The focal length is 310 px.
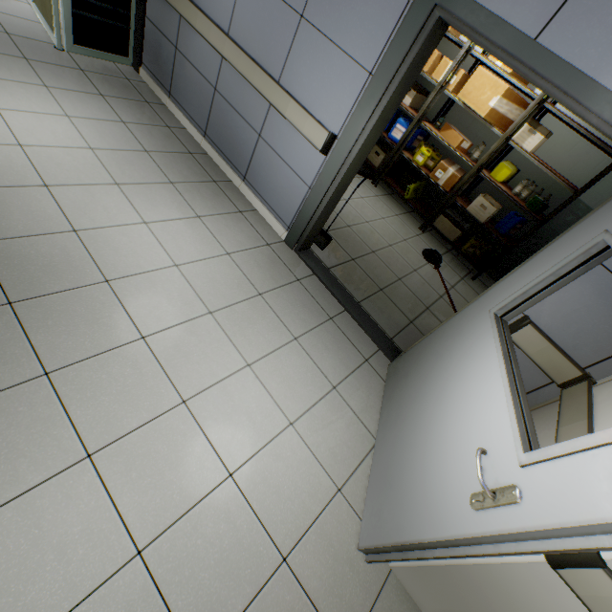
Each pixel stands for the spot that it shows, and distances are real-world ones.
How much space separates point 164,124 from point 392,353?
3671 millimetres

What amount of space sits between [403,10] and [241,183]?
207 cm

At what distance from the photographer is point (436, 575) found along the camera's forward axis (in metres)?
1.58

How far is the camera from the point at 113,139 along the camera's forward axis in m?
3.03

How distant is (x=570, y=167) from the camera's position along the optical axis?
4.40 m

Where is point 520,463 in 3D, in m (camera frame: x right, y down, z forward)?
(0.84, 0.61, 1.19)

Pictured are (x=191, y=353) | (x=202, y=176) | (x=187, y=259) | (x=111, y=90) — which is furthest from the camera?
(x=111, y=90)

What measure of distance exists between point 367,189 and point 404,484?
4.75 metres

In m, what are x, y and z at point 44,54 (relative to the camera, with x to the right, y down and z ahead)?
(-2.88, -2.78, 3.38)

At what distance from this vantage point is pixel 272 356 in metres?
2.33

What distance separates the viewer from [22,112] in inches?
106

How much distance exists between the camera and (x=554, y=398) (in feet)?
6.93

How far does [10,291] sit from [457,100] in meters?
5.51

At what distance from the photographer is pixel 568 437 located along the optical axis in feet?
5.22

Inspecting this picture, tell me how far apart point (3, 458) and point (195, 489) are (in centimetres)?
85

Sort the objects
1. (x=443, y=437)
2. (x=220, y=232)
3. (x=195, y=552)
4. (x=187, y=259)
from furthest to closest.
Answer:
(x=220, y=232) → (x=187, y=259) → (x=443, y=437) → (x=195, y=552)

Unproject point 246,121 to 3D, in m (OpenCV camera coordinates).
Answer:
(-0.62, -1.90, 3.15)

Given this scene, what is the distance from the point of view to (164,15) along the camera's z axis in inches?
136

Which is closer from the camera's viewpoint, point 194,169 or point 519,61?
point 519,61

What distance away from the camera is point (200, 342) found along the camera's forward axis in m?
2.12

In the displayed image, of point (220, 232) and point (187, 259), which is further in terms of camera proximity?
point (220, 232)

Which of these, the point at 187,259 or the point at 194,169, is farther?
the point at 194,169

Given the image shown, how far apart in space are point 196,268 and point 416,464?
209 centimetres
